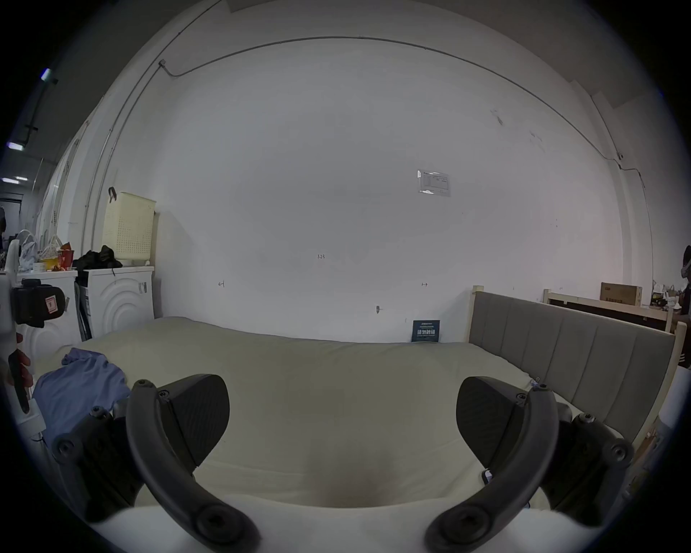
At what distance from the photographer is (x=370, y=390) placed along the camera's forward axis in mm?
614

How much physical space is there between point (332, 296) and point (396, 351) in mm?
463

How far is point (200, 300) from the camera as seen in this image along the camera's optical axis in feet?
3.763

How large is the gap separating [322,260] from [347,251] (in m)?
0.149

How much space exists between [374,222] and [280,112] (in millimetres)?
1054

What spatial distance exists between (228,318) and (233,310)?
0.069 meters

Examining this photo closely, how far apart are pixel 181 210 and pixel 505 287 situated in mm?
2381

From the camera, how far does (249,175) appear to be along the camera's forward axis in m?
1.117

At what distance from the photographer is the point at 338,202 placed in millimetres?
1126

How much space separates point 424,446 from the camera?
0.347 meters

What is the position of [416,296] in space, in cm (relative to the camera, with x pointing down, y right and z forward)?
(11.2, 41.1, 114.6)

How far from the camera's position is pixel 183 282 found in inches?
45.07

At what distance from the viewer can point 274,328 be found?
3.768 feet

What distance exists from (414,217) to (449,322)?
679 millimetres

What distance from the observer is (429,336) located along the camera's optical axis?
3.770 feet

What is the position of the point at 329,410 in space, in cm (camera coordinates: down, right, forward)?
(37.7, -4.6, 49.6)

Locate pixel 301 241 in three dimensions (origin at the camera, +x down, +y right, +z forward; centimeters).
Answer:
(-20.2, -25.4, 113.3)

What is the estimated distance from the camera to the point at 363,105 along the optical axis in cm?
108.9
